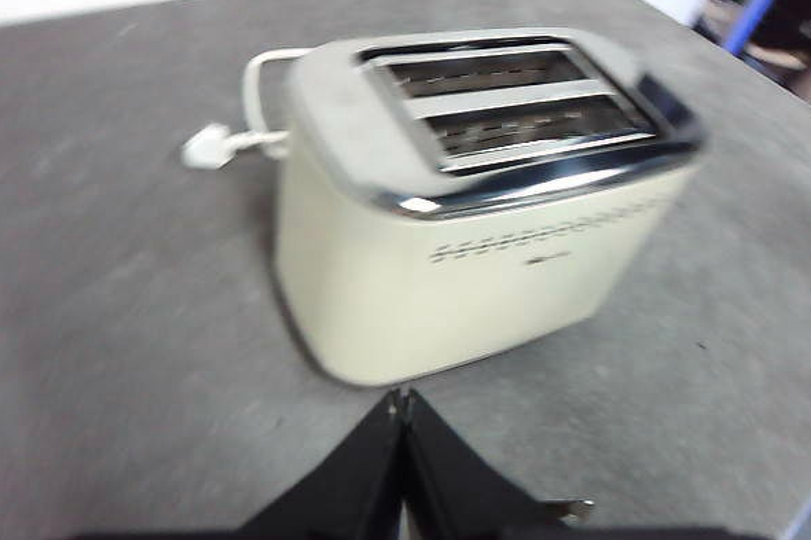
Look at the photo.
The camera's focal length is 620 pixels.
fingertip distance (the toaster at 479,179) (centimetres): 19.7
